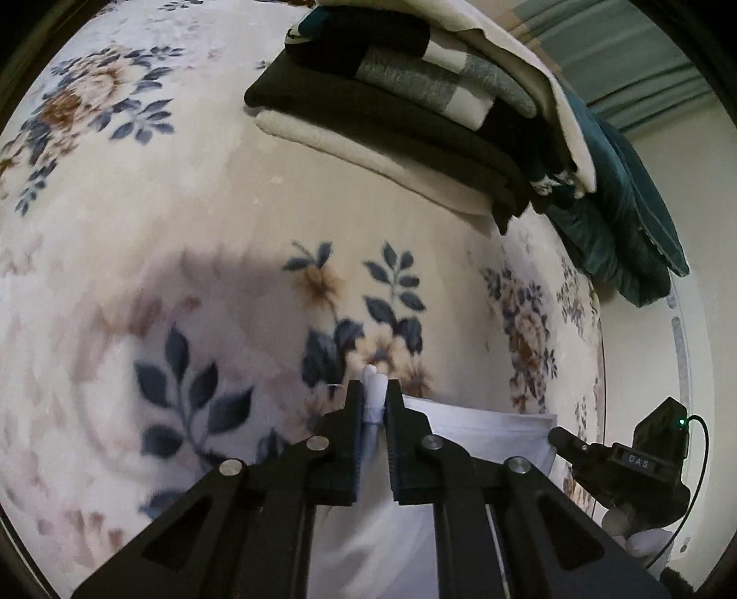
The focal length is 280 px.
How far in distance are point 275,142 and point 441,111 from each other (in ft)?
0.429

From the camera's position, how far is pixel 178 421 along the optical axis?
110 mm

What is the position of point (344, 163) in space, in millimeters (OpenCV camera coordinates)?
(-22, -131, 221)

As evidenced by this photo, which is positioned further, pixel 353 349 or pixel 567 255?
pixel 567 255

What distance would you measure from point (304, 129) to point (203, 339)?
17.9 cm

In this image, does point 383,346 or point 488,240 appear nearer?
point 383,346

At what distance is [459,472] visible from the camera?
0.061 meters

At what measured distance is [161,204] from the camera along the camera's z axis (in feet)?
0.407

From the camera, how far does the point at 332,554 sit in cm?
12.2

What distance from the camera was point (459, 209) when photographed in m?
0.282

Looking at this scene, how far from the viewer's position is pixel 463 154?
19.8 cm

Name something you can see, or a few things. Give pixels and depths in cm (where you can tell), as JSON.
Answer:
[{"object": "cream blanket", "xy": [194, 221], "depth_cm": 13.7}, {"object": "dark teal cushion", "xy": [627, 221]}]

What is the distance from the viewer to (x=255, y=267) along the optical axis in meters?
0.157

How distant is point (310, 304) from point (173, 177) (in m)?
0.127

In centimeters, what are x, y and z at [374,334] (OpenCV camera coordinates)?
(0.3, 1.5, 19.6)

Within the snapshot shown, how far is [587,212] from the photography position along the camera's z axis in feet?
1.519

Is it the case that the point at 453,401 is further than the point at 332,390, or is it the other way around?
the point at 453,401

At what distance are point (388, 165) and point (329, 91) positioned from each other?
3.52 inches
